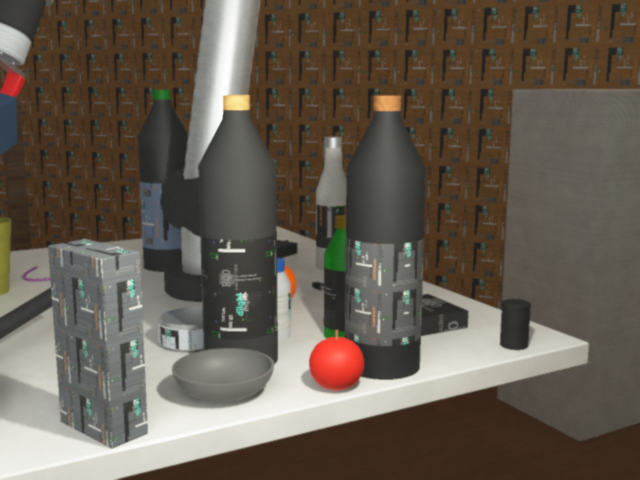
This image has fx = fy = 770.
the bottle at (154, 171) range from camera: 129.9 centimeters
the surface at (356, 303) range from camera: 85.0 centimeters
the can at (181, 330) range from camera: 93.0 centimeters
